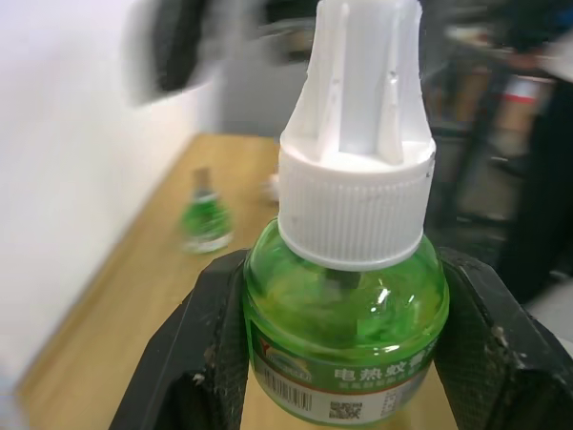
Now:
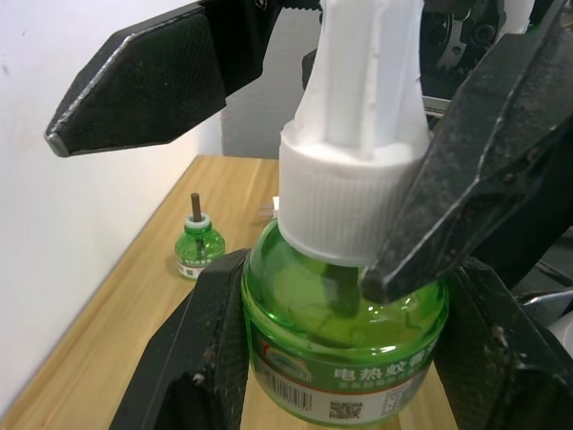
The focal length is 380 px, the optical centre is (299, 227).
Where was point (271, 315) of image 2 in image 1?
moved
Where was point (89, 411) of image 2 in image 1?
[103, 381]
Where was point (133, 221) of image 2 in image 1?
[136, 197]
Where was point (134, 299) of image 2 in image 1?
[141, 274]
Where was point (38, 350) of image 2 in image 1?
[48, 323]
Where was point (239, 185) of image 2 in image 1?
[240, 163]
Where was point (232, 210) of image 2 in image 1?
[234, 187]
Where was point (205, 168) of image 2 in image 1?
[204, 145]
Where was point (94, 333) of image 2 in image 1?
[103, 306]
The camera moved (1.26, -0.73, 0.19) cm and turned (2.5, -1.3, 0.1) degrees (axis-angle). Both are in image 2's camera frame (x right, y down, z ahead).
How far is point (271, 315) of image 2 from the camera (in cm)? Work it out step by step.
In image 1: it moved, so can't triangulate
Depth ~ 6.7 cm
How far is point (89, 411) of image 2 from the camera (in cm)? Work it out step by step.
In image 1: (103, 381)
Lens distortion: small
With the camera's turn undone = (103, 381) rotated by (-2.5, 1.3, -0.1) degrees = (111, 399)
Parallax in x = 111 - 89 = 22 px
Pixels from centre = 111 - 299 = -188 px
Depth = (focal length * move right - pixels from centre * move ahead) / parallax = (380 * 1.26 - (-188) * 0.19) / 22 = (478.8 - (-35.72)) / 22 = 514.52 / 22 = 23.4 cm
